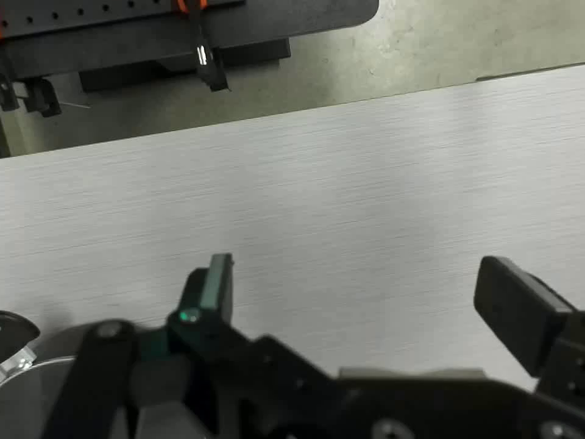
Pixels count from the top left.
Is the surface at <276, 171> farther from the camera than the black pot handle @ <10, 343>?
Yep.
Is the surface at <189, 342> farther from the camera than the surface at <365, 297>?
Nope.
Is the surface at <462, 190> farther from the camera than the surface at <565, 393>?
Yep.
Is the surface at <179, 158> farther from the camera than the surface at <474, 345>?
Nope.
